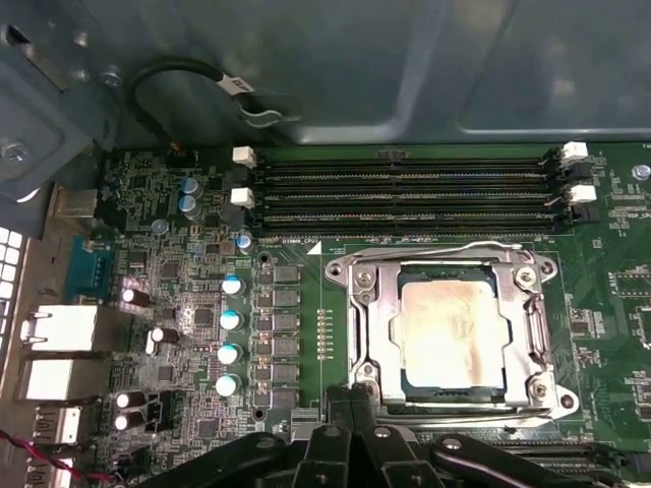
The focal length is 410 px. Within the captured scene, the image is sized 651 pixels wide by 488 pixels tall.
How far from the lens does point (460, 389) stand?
16.2 centimetres

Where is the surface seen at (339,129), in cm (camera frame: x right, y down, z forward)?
(0.8, -5.7, 19.3)

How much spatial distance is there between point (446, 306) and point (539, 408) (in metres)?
0.054

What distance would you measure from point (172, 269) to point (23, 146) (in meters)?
0.075

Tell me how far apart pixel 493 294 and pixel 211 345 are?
0.123 meters

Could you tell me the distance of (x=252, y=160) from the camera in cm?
18.0

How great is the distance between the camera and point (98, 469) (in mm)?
160

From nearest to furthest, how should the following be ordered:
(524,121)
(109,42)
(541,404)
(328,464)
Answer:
(328,464)
(109,42)
(541,404)
(524,121)

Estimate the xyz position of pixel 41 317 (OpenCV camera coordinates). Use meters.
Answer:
(-0.104, 0.026, 0.148)

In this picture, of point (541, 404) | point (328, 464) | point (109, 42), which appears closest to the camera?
point (328, 464)

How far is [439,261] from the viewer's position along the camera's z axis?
0.578 feet

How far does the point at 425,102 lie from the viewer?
17.0 cm

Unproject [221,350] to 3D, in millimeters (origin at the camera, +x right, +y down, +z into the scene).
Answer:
(-42, 42, 165)

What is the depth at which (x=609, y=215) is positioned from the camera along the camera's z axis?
0.185m

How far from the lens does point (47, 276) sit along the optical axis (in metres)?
0.159

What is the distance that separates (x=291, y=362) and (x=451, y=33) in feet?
0.448

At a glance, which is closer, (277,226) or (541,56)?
(541,56)

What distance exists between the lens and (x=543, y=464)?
15.7 centimetres

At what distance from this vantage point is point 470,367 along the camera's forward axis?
16.1cm

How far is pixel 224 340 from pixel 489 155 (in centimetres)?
14.9

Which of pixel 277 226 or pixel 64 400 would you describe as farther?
pixel 277 226

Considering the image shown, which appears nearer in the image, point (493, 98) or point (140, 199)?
point (493, 98)

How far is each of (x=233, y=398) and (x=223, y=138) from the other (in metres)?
0.118
